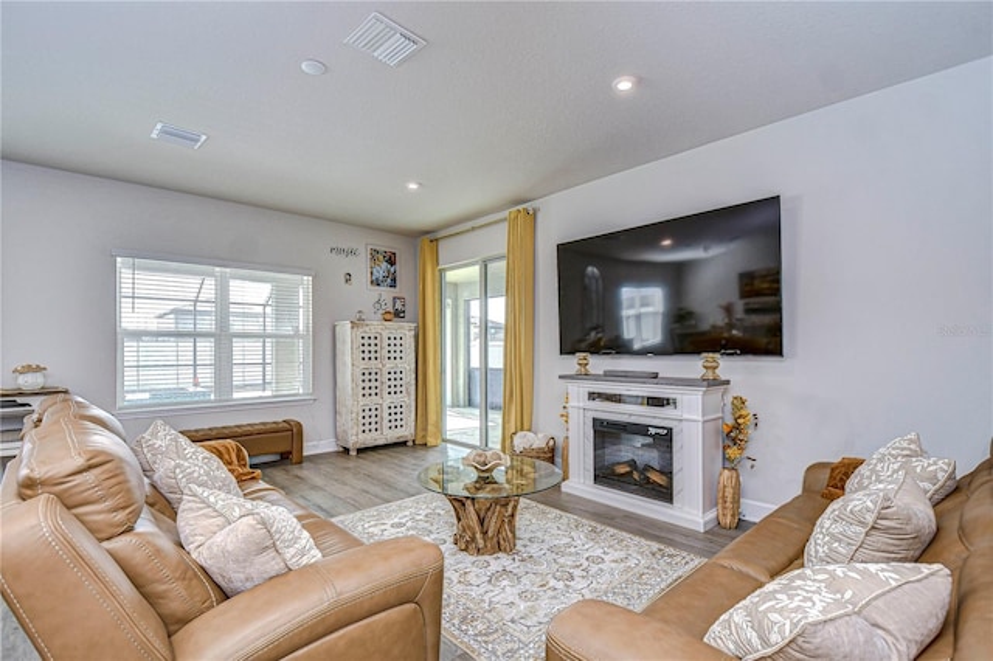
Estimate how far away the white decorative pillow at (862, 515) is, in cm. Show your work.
Opposite edges: (811, 533), (937, 527)
Real size ~ 34.2 cm
Size in the image = sqrt((937 - 811)**2 + (533 - 527)**2) = 126 px
Focal length ~ 480 px
Depth = focal length * real size / size in the image = 480 * 34.2 / 126 = 130.3 cm
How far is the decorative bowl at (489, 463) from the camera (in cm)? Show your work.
Opposite edges: (463, 458), (510, 464)
Real size ~ 28.8 cm
Size in the image = sqrt((510 - 463)**2 + (464 - 458)**2) = 47 px
Depth = focal length * real size / size in the image = 480 * 28.8 / 47 = 294.1 cm
